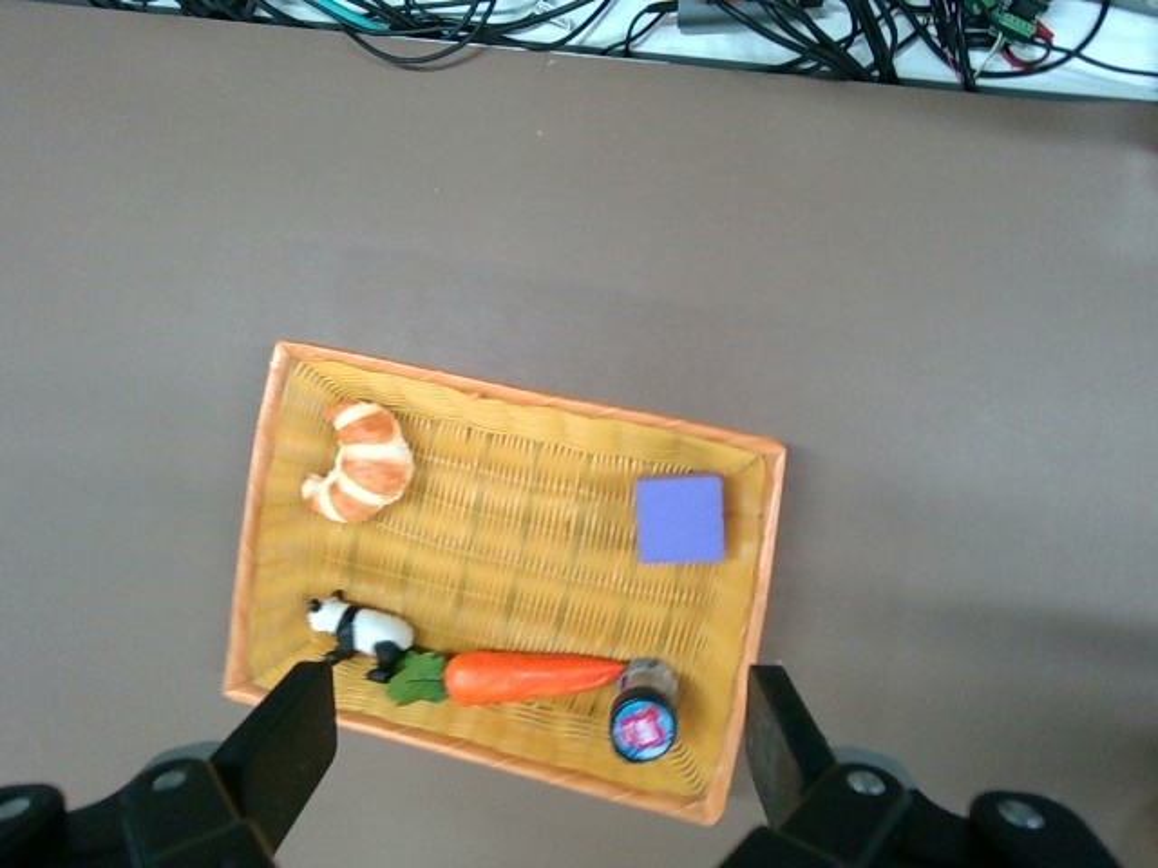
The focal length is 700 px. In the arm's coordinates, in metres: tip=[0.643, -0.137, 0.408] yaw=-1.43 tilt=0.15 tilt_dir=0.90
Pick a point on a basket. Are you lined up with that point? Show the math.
Basket: pixel (503, 552)
Where the gripper would land: (625, 526)
Offset right in the image ≈ -0.101 m
Offset up in the image ≈ -0.021 m
Image right, in the arm's axes = (cos(yaw), sin(yaw)) = (cos(-1.43), sin(-1.43)) = (0.140, -0.990)
Image up, in the arm's axes = (-sin(yaw), cos(yaw)) = (0.990, 0.140)
Move = offset right · image right + offset up · image up = -0.101 · (0.140, -0.990) + (-0.021) · (0.990, 0.140) = (-0.035, 0.097) m
New position = tip + move = (0.643, -0.137) + (-0.035, 0.097) = (0.608, -0.040) m
Distance to move = √((-0.035)² + 0.097²) = 0.103 m
Lined up (within 0.02 m)? 0.103 ≥ 0.02, so no
